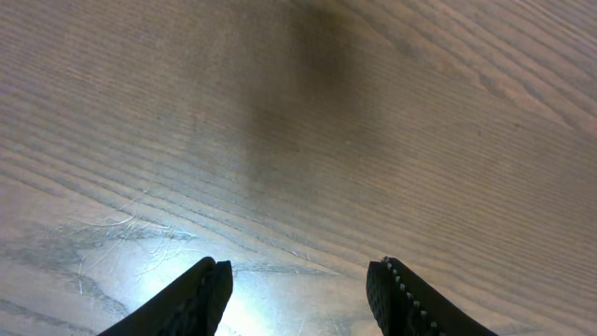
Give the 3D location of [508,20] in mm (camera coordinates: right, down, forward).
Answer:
(181, -129, 260)

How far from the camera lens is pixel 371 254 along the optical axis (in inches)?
9.30

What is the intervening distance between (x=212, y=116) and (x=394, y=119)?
5.47 inches

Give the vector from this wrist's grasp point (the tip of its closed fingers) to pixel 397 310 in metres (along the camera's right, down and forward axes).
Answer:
(0.027, 0.005, -0.013)

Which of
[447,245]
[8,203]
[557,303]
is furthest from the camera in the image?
[557,303]

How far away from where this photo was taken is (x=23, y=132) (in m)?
0.19

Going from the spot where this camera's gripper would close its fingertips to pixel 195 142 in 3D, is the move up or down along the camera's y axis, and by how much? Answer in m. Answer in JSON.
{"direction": "up", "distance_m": 0.052}

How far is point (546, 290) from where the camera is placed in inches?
10.55

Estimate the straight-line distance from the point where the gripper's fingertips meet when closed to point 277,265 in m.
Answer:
0.13

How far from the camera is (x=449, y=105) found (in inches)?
9.81

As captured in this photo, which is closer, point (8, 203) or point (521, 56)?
point (8, 203)

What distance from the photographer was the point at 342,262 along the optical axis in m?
0.23

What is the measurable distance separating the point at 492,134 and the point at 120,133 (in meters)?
0.29

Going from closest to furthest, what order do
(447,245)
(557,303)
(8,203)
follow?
(8,203) → (447,245) → (557,303)

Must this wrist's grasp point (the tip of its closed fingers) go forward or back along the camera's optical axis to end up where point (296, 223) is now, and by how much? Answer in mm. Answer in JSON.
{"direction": "forward", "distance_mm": 130}

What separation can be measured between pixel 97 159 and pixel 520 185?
0.33 metres

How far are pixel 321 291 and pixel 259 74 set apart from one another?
6.61 inches

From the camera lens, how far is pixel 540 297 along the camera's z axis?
10.51 inches

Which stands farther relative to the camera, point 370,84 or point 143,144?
point 370,84

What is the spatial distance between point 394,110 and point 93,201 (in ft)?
0.74

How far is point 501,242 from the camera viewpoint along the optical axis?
0.26 metres

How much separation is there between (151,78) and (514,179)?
0.991 feet

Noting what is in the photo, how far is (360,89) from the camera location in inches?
9.23

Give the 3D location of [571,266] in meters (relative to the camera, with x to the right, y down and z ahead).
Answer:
(0.246, 0.089, 0.273)

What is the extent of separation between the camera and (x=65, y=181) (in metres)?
0.20

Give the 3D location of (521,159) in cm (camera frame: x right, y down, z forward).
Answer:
(19.4, -0.8, 26.3)

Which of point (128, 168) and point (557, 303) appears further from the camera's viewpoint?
point (557, 303)
